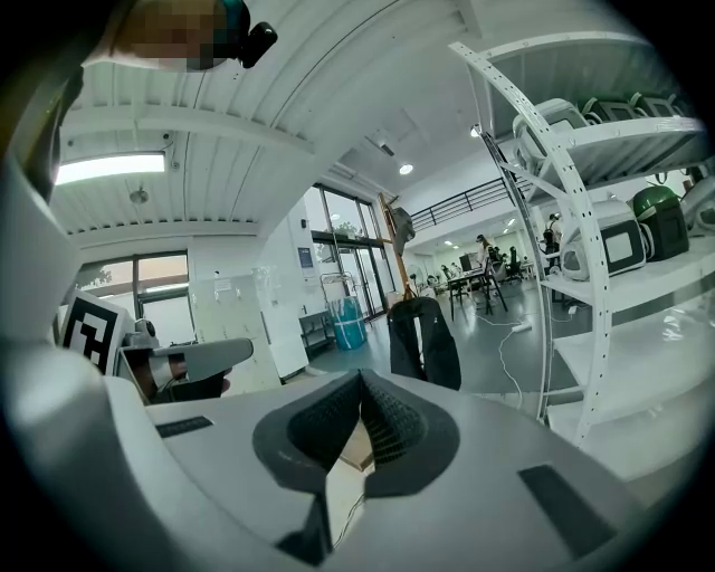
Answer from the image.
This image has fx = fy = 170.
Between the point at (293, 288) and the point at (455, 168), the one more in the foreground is the point at (293, 288).
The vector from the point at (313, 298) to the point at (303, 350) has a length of 1.14 m.
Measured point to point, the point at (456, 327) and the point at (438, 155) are 5.72 m apart.
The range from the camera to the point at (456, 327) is 2.47 m.
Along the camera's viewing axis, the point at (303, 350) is 2.61 m out.
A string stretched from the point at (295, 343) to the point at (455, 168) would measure 7.36 m.
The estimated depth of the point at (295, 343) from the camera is 2.56 m.
